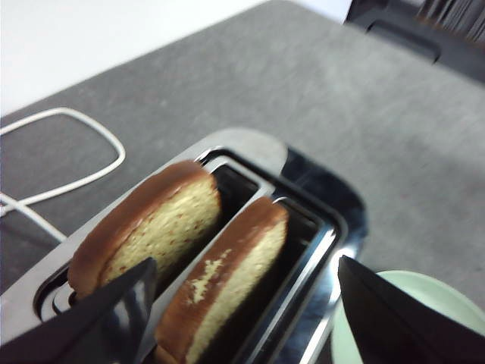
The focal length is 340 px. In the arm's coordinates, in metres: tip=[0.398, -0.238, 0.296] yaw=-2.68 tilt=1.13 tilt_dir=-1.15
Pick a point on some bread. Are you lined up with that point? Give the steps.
Bread: pixel (224, 277)
Spot straight below the gripper: (238, 351)
Gap right in the image: about -0.009 m
Gap up in the image: about 0.020 m
Image right, in the arm's axes = (cos(yaw), sin(yaw)) = (cos(-2.68), sin(-2.68)) = (-0.895, -0.445)
Image up, in the arm's axes = (-sin(yaw), cos(yaw)) = (0.445, -0.895)
Move = gap right * image right + gap up * image up = -0.009 * (-0.895, -0.445) + 0.020 * (0.445, -0.895) = (0.017, -0.014) m
Target = tip + move = (0.398, -0.238) + (0.017, -0.014) = (0.415, -0.252) m
Length of the move = sqrt(0.017^2 + (-0.014)^2) = 0.022 m
Lined up (within 0.02 m)? 0.022 >= 0.02, so no
